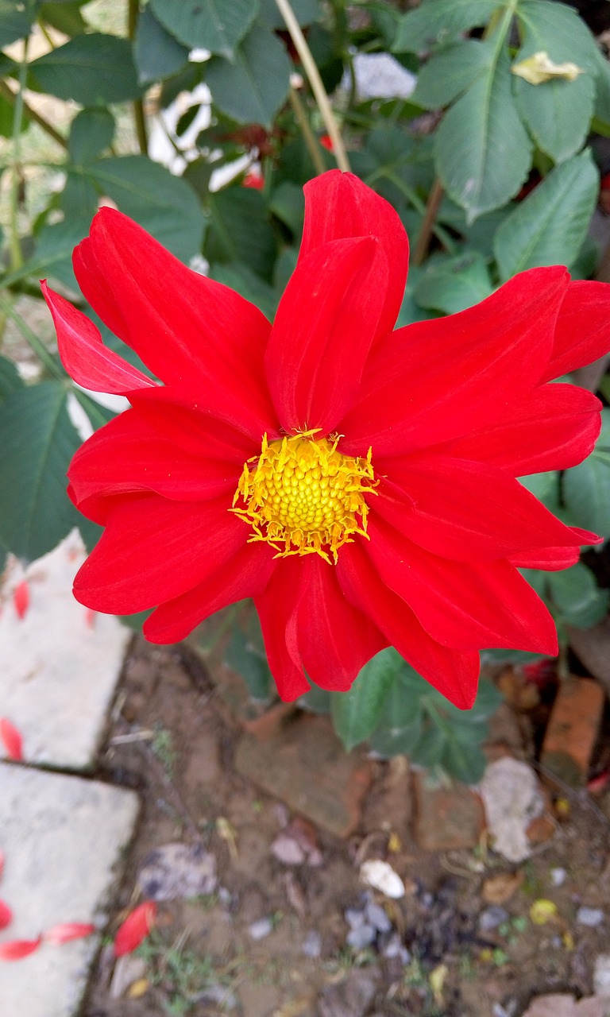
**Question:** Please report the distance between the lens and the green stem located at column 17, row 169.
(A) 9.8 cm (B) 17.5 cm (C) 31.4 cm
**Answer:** C

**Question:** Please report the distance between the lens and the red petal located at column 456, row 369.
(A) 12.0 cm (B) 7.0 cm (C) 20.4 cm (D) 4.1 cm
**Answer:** C

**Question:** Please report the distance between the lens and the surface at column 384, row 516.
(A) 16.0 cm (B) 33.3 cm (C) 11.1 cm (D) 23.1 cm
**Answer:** D

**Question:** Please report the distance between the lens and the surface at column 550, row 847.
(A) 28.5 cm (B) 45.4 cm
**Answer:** B

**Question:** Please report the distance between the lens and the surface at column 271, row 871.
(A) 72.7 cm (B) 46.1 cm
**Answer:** B

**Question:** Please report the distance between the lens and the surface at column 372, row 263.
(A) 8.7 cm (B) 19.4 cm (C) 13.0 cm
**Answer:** B

